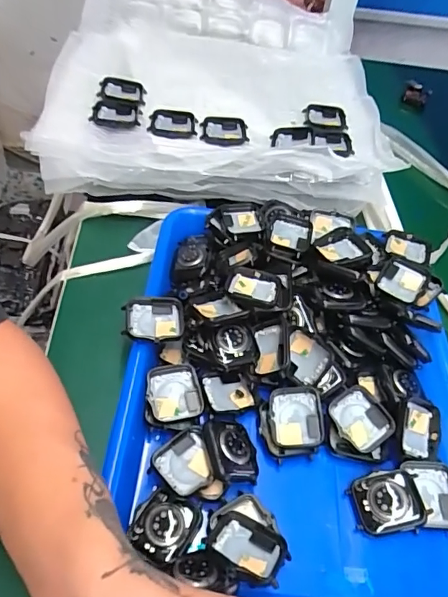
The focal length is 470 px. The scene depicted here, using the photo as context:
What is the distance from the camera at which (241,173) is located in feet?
1.49

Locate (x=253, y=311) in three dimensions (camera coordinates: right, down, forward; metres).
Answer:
(0.023, 0.010, 0.363)

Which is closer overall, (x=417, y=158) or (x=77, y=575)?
(x=77, y=575)

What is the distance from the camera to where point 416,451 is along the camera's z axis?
33.7 cm

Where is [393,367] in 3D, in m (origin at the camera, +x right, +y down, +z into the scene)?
(0.135, 0.055, 0.373)

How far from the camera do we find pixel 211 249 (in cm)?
42.6

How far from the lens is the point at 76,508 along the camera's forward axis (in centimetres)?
22.1

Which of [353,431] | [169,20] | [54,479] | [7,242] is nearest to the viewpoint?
[54,479]

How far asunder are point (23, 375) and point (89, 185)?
23.7 cm

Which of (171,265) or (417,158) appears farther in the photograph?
(417,158)

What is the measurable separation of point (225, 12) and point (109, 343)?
518 mm

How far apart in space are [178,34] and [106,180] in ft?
0.98

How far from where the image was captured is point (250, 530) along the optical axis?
29.4 centimetres

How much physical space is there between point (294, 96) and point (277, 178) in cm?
22.6

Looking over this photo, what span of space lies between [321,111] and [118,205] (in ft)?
0.82

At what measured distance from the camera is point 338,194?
1.528ft

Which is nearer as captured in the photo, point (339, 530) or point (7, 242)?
point (339, 530)

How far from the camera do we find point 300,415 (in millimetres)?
341

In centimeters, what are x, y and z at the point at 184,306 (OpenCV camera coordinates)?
(-3.1, 0.6, 36.6)

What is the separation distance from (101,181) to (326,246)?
0.23 metres

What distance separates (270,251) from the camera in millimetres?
398

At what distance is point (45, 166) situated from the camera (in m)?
0.45

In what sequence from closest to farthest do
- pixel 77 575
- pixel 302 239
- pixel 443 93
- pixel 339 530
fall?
pixel 77 575
pixel 339 530
pixel 302 239
pixel 443 93
